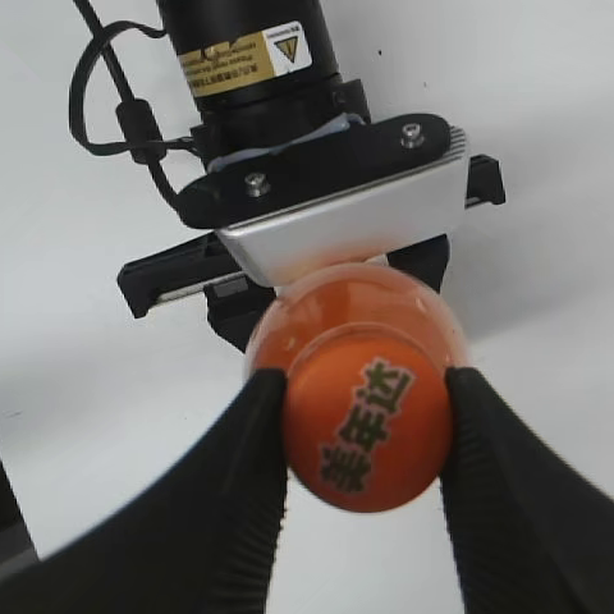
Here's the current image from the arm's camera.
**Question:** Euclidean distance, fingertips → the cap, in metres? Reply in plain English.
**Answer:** The cap is located 0.017 m from the end effector's fingertips.

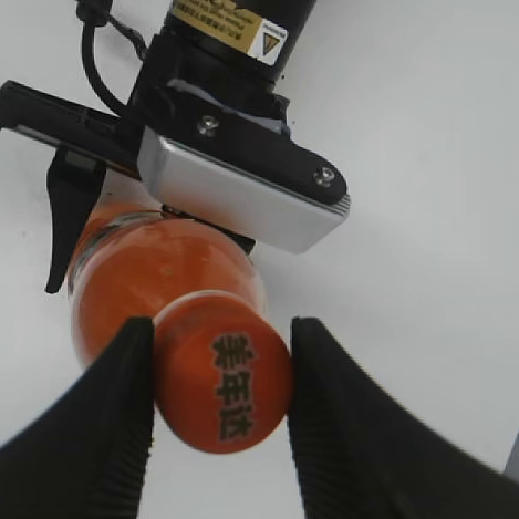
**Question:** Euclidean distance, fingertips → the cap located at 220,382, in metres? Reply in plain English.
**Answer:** The cap located at 220,382 is located 0.018 m from the end effector's fingertips.

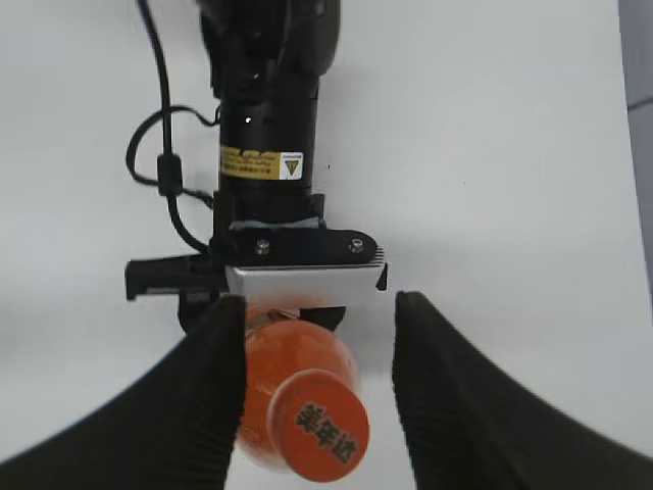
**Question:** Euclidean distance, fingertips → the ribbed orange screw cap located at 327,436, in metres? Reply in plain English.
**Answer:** The ribbed orange screw cap located at 327,436 is located 0.044 m from the end effector's fingertips.

